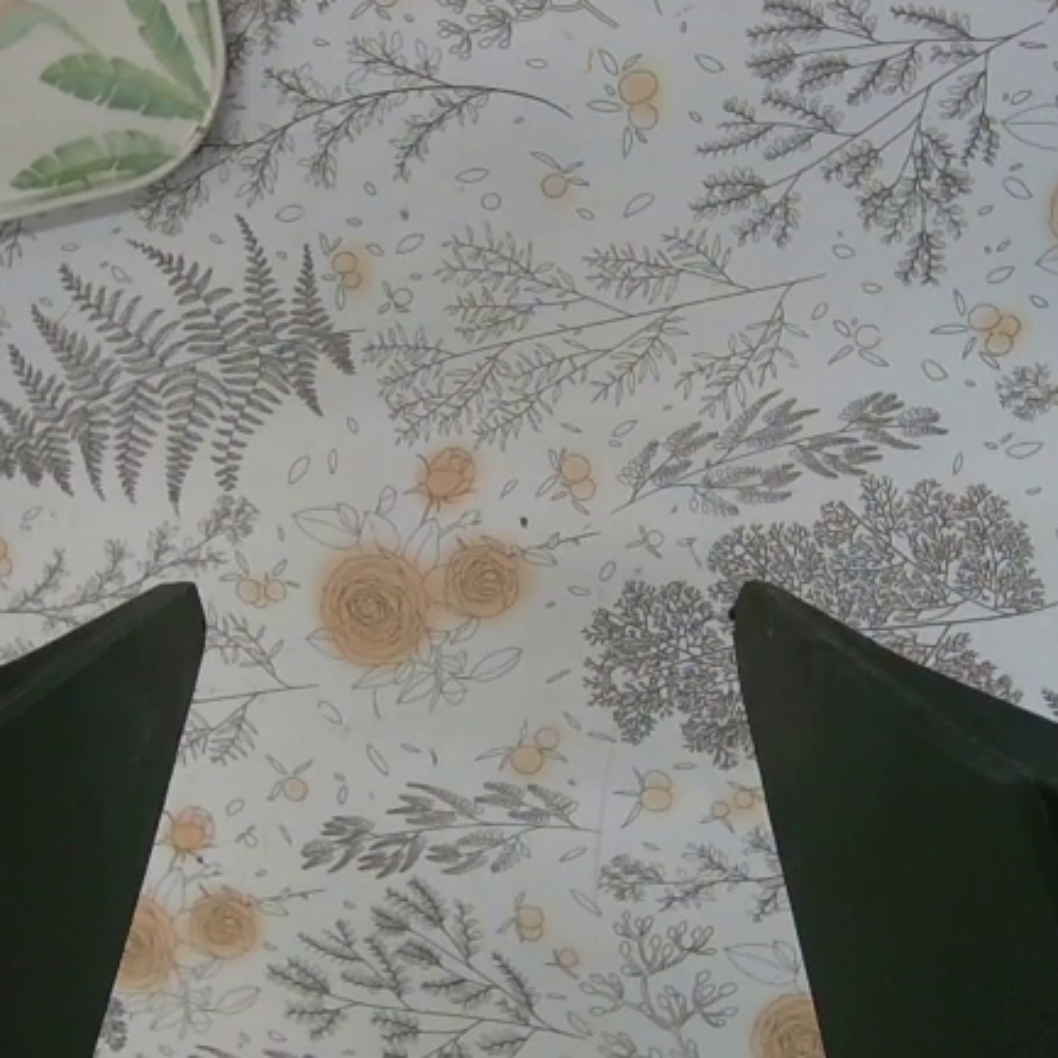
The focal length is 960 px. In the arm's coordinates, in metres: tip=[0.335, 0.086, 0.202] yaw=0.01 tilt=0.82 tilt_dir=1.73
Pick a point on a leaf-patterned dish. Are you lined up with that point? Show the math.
Leaf-patterned dish: pixel (62, 81)
Going straight down, the gripper lands at: (560, 504)
Gap right in the image ≈ -0.180 m
Gap up in the image ≈ 0.154 m
Image right, in the arm's axes = (cos(yaw), sin(yaw)) = (cos(0.01), sin(0.01)) = (1.000, 0.010)
Image up, in the arm's axes = (-sin(yaw), cos(yaw)) = (-0.010, 1.000)
Move = gap right * image right + gap up * image up = -0.180 * (1.000, 0.010) + 0.154 * (-0.010, 1.000) = (-0.182, 0.152) m
Target = tip + move = (0.335, 0.086) + (-0.182, 0.152) = (0.153, 0.238) m
Length of the move = sqrt((-0.182)^2 + 0.152^2) = 0.237 m
Lined up (within 0.02 m)? 0.237 >= 0.02, so no
